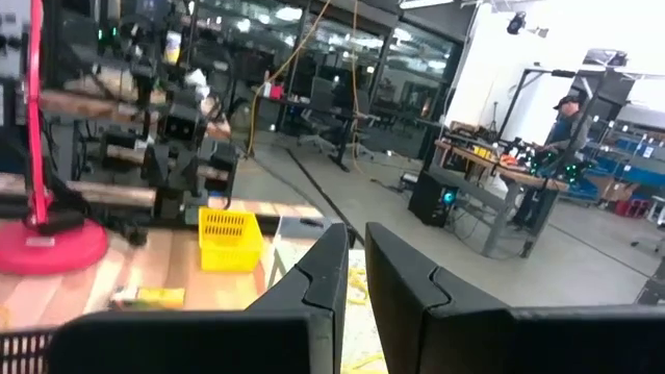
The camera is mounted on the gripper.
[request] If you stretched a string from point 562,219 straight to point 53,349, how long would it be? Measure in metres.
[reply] 5.87
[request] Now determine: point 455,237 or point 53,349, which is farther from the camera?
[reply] point 455,237
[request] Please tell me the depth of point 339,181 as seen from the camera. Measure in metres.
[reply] 4.08
